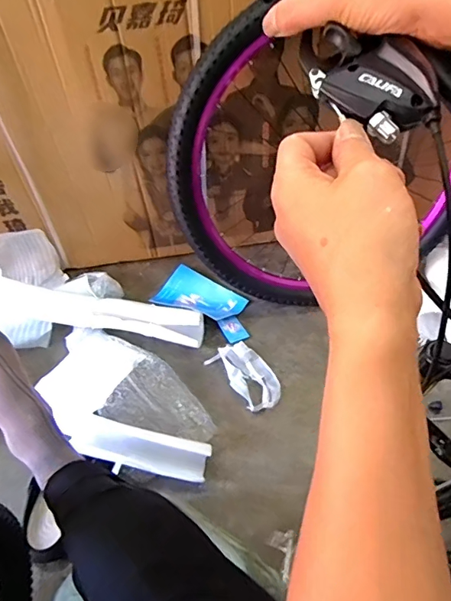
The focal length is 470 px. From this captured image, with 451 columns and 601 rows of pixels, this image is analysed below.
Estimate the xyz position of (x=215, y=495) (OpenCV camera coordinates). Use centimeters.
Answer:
(-1.8, 35.7, 85.4)

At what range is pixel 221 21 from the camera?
0.820 m

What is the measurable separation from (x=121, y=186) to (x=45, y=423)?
574mm

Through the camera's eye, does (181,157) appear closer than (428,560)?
No

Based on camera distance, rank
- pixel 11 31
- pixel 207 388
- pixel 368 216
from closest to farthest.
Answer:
pixel 368 216 → pixel 11 31 → pixel 207 388

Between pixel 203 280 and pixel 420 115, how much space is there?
930 millimetres

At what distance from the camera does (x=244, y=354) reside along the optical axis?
1.041 meters

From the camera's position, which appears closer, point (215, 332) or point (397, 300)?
point (397, 300)

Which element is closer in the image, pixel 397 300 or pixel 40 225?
pixel 397 300

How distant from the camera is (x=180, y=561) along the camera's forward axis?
539 millimetres

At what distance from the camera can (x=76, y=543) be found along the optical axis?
57.2cm

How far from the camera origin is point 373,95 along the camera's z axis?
0.280 metres

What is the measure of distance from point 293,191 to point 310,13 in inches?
5.40

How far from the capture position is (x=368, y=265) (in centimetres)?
22.3

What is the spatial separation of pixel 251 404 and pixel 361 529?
30.25 inches

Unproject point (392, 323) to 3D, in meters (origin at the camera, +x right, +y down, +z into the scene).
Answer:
(0.078, 0.011, 0.217)

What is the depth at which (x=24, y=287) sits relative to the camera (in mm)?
1057

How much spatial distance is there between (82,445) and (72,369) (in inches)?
8.20

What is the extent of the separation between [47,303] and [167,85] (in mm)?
541

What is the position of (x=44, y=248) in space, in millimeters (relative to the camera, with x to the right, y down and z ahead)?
(-448, -128, 1153)

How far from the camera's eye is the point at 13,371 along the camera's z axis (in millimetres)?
669

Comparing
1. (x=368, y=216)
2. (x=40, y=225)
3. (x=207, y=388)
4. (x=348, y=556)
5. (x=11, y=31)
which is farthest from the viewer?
(x=40, y=225)

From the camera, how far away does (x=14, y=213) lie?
1.086 m
